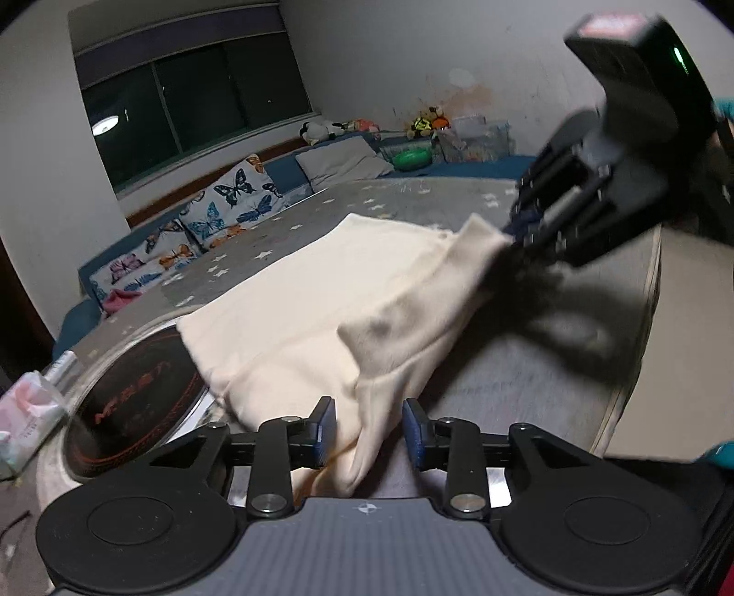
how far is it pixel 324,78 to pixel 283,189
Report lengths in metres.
1.428 metres
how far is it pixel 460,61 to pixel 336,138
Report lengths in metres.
1.074 metres
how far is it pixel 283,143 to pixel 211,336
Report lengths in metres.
2.446 metres
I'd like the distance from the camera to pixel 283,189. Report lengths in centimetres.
200.7 centimetres
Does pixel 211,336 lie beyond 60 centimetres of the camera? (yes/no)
no
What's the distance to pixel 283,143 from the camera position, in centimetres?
227.0 centimetres
